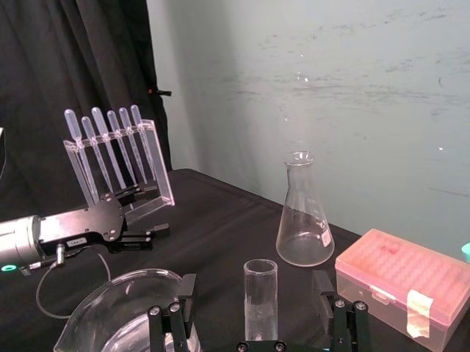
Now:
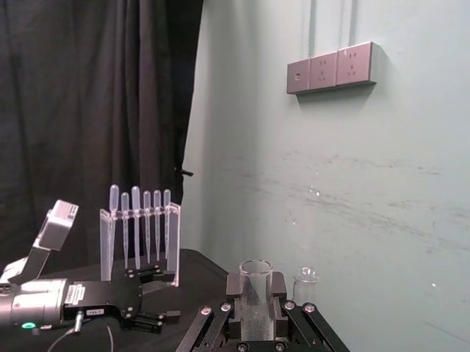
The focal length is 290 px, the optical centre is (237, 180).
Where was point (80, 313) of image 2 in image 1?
[60, 246]
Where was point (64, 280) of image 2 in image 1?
[32, 217]
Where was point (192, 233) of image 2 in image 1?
[188, 156]
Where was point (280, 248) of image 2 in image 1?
[276, 149]
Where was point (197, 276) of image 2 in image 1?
[193, 191]
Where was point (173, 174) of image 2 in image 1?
[147, 94]
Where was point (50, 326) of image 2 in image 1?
[39, 264]
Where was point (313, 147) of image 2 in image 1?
[293, 24]
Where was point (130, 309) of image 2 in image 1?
[112, 231]
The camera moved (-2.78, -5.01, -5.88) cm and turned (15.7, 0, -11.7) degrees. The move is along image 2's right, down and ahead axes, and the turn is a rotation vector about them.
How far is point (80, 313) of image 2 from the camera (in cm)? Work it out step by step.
Same point in image 1: (60, 246)
Lens distortion: small
Without the rotation = (60, 246) rotated by (-15.7, 0, 11.7) degrees = (25, 294)
Disparity in x = 25 - 80 = -55 px
Pixels from centre = 25 - 237 = -212 px
Depth = (focal length · move right - pixels from centre · move ahead) / disparity = (290 · (-2.78) - (-212) · (-5.88)) / (-55) = (-806.2 - 1246.56) / (-55) = -2052.76 / (-55) = 37.3 cm
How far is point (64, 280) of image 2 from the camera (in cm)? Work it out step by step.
Same point in image 1: (32, 217)
Lens distortion: small
Without the rotation = (32, 217) rotated by (-15.7, 0, 11.7) degrees = (9, 256)
Disparity in x = 9 - 64 = -55 px
Pixels from centre = 9 - 237 = -228 px
Depth = (focal length · move right - pixels from centre · move ahead) / disparity = (290 · (-2.78) - (-228) · (-5.88)) / (-55) = (-806.2 - 1340.64) / (-55) = -2146.84 / (-55) = 39.0 cm
